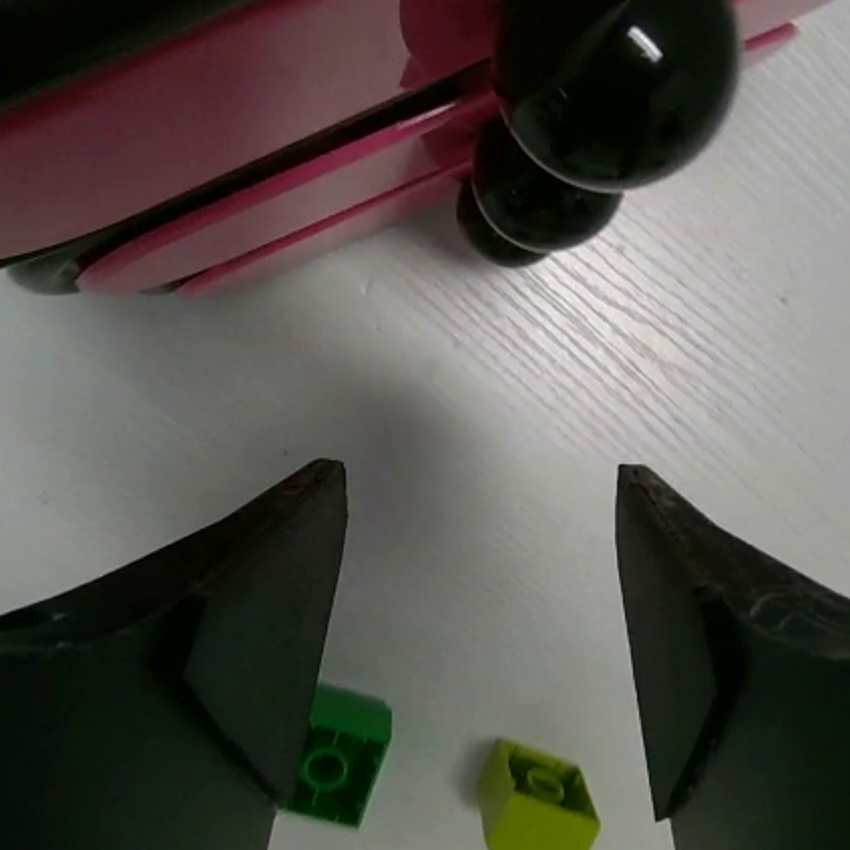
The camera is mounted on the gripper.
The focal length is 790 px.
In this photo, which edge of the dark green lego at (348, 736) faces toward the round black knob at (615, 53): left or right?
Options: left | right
right
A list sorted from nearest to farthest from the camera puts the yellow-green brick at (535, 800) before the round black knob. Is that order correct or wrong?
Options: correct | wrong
wrong
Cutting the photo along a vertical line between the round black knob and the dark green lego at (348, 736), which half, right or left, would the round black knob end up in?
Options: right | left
right
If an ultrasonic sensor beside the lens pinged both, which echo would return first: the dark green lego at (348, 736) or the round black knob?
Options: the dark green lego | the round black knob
the round black knob
